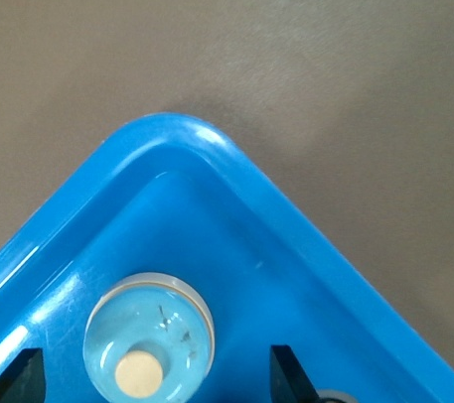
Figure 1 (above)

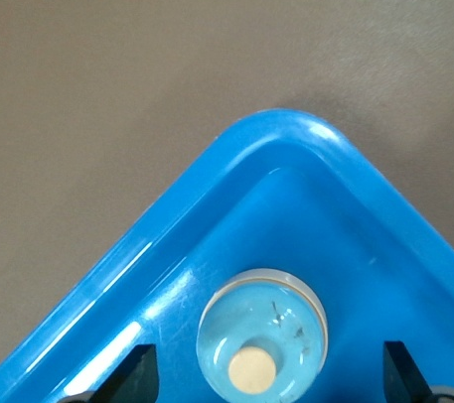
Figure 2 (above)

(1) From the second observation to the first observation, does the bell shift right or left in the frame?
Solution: left
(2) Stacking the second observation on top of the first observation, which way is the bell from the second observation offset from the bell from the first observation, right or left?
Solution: right
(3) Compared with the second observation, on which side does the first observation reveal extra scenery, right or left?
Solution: right
